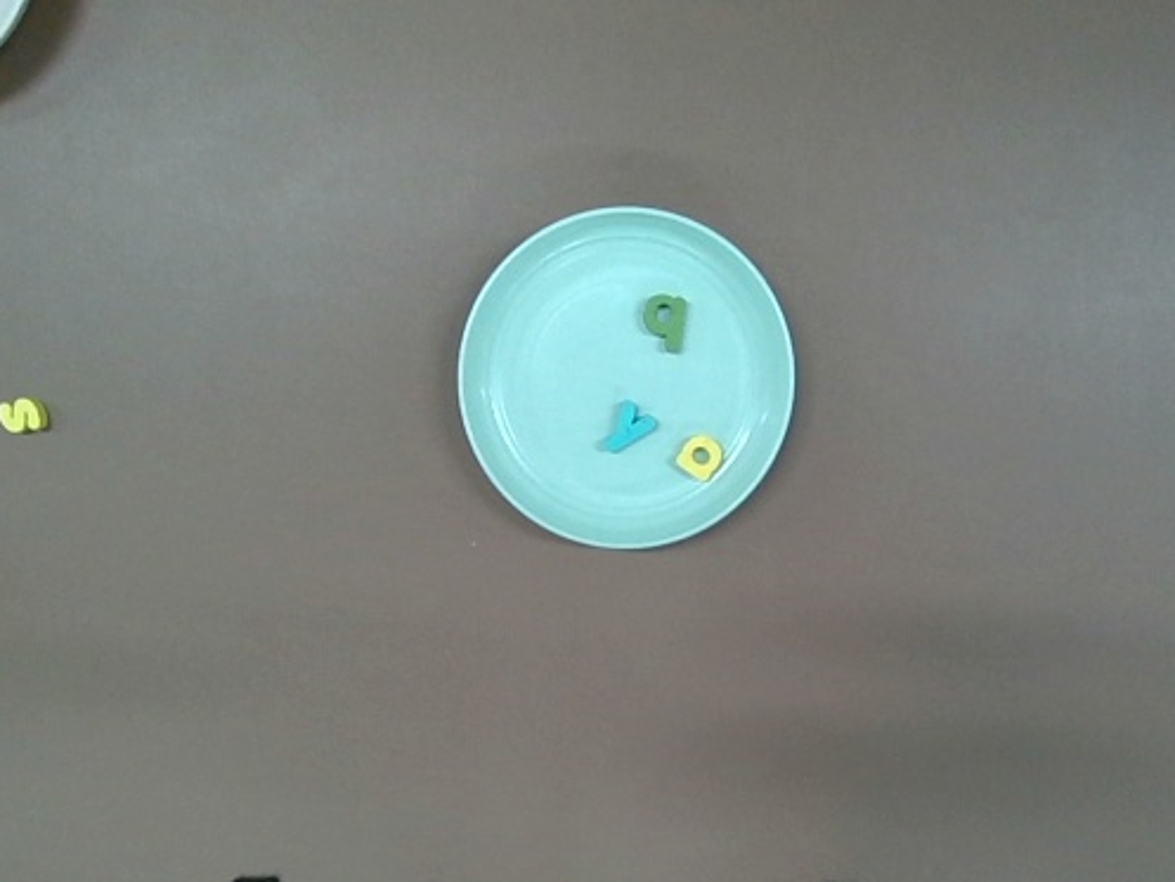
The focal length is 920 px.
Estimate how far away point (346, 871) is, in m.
0.644
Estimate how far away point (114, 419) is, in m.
0.569
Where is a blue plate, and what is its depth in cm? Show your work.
Location: (559, 348)
Endpoints: (626, 209), (626, 547)
Apparent span = 547 - 209 = 338 px
Real span ≈ 19.9 cm
Distance = focal length · real span / apparent span = 920 · 19.9 / 338 = 54.2 cm
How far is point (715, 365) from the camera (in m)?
0.557
